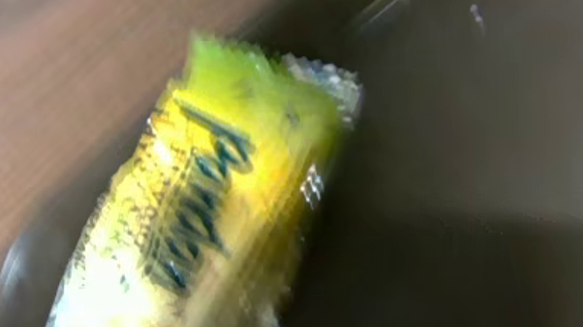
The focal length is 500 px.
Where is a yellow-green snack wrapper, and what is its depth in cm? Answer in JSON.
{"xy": [184, 257], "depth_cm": 10.7}
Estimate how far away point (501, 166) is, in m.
0.106
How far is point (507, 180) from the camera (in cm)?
10.5
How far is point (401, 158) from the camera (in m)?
0.114
